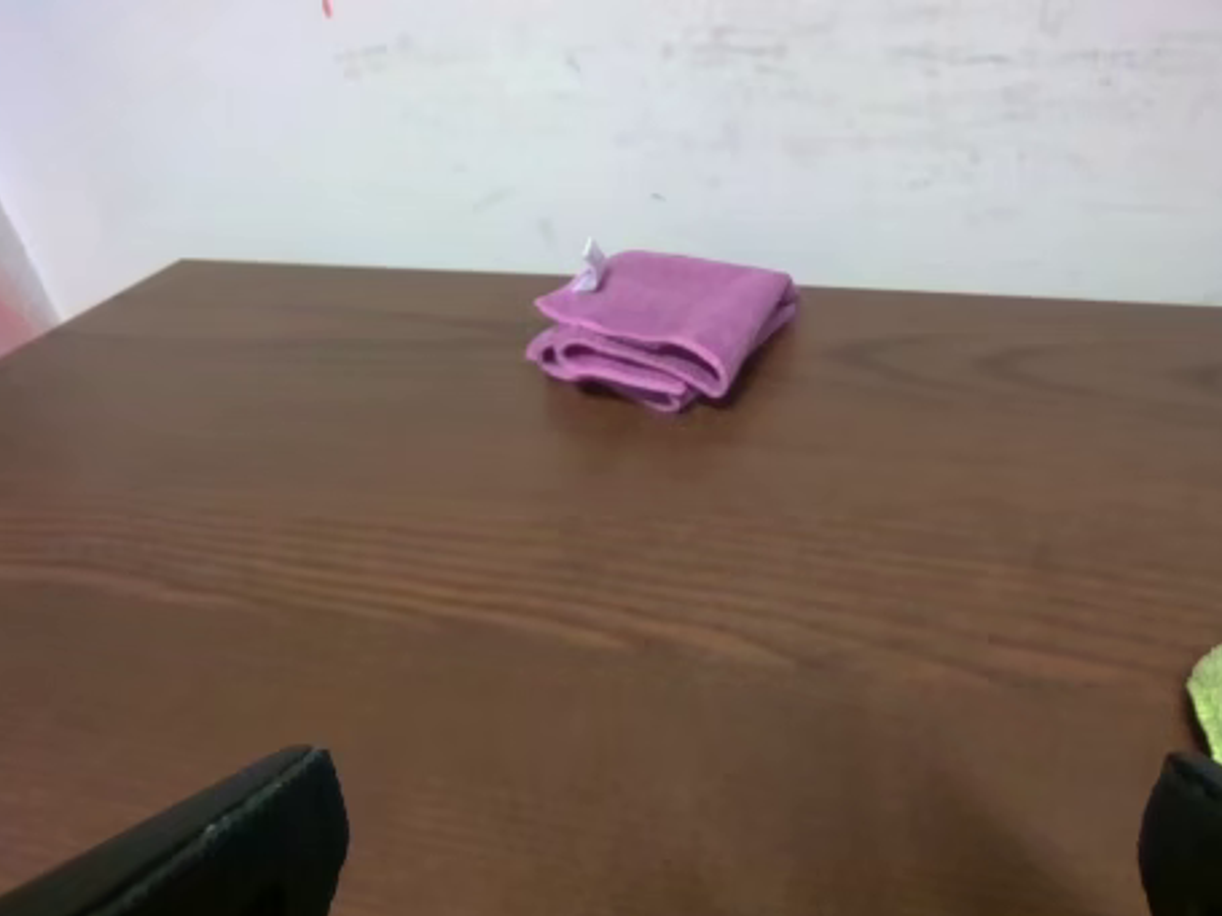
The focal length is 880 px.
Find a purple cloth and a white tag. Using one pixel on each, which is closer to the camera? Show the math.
Purple cloth: pixel (656, 337), depth ~ 45.1 cm
White tag: pixel (589, 278), depth ~ 50.3 cm
Compare the depths: 45.1 < 50.3
Closer: purple cloth
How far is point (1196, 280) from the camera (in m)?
0.588
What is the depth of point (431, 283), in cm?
63.4
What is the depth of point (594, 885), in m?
0.254
